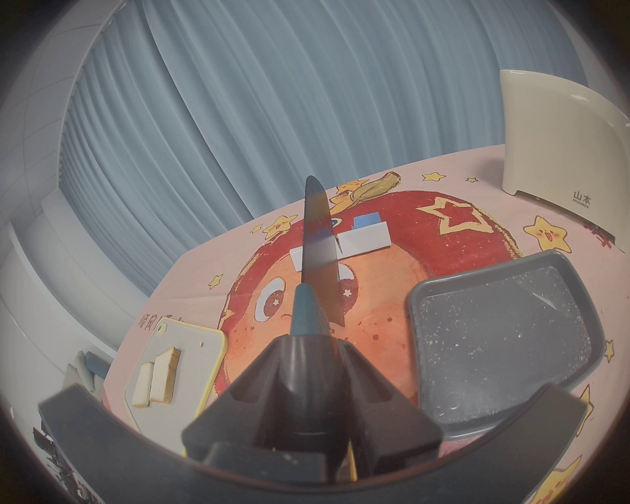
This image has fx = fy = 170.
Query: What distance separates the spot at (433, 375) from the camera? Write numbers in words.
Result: Eight centimetres.
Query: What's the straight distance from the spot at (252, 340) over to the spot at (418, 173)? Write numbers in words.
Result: Thirty-seven centimetres.
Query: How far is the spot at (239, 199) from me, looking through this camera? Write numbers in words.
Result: Ninety-five centimetres.
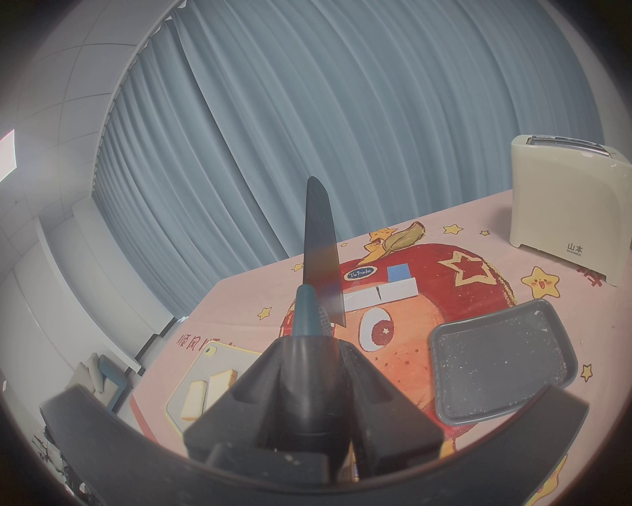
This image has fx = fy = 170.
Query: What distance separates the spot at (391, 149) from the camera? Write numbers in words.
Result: Seventy centimetres.
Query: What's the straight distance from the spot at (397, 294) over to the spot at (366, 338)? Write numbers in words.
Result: Eight centimetres.
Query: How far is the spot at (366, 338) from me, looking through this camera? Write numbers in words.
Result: Twenty-one centimetres.
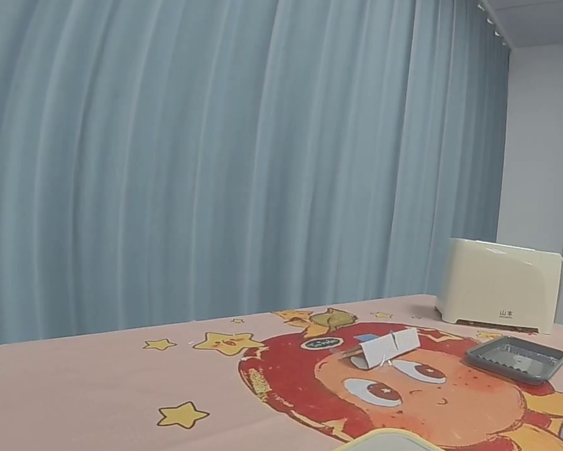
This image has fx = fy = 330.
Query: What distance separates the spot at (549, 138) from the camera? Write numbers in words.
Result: Two hundred twenty-one centimetres.
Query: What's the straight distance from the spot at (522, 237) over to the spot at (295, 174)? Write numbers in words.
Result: Two hundred twenty-six centimetres.
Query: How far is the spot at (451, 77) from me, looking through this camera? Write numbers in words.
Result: One hundred eighty-eight centimetres.
